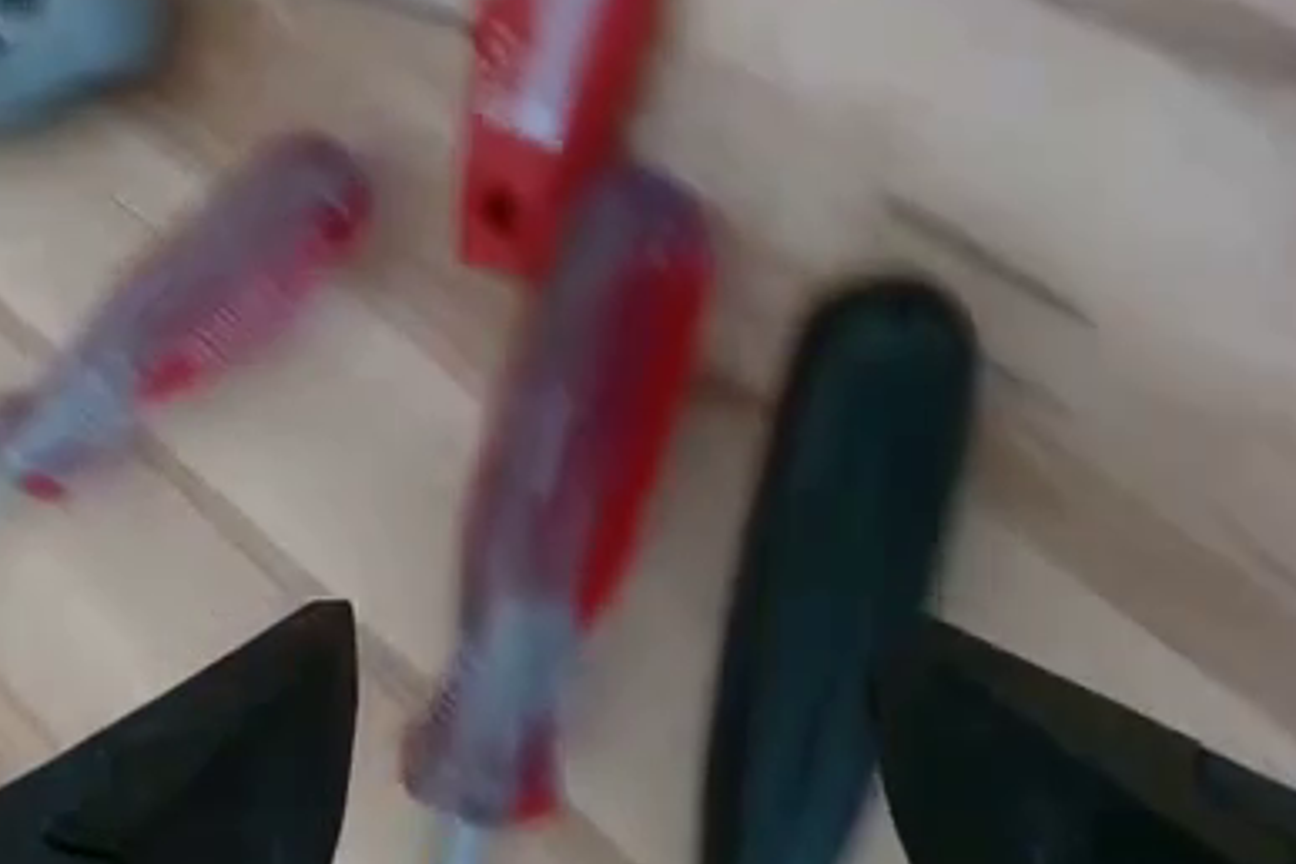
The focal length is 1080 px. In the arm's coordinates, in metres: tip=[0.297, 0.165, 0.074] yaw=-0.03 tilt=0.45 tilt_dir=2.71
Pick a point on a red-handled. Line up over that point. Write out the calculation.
Red-handled: at (564, 25)
Where the gripper would land: (740, 516)
Gap right in the image ≈ -0.030 m
Gap up in the image ≈ 0.072 m
Image right, in the arm's axes = (cos(yaw), sin(yaw)) = (cos(-0.03), sin(-0.03)) = (1.000, -0.030)
Image up, in the arm's axes = (-sin(yaw), cos(yaw)) = (0.030, 1.000)
Move = gap right × image right + gap up × image up = -0.030 × (1.000, -0.030) + 0.072 × (0.030, 1.000) = (-0.028, 0.073) m
New position = tip + move = (0.297, 0.165) + (-0.028, 0.073) = (0.269, 0.238) m
Length of the move = √((-0.028)² + 0.073²) = 0.078 m
Lined up already (within 0.02 m)? 0.078 ≥ 0.02, so no
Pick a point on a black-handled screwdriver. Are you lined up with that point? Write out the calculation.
Black-handled screwdriver: at (869, 437)
Where the gripper would land: (740, 516)
Gap right in the image ≈ 0.018 m
Gap up in the image ≈ 0.014 m
Image right, in the arm's axes = (cos(yaw), sin(yaw)) = (cos(-0.03), sin(-0.03)) = (1.000, -0.030)
Image up, in the arm's axes = (-sin(yaw), cos(yaw)) = (0.030, 1.000)
Move = gap right × image right + gap up × image up = 0.018 × (1.000, -0.030) + 0.014 × (0.030, 1.000) = (0.018, 0.013) m
New position = tip + move = (0.297, 0.165) + (0.018, 0.013) = (0.315, 0.178) m
Length of the move = √(0.018² + 0.013²) = 0.022 m
Lined up (within 0.02 m)? 0.022 ≥ 0.02, so no
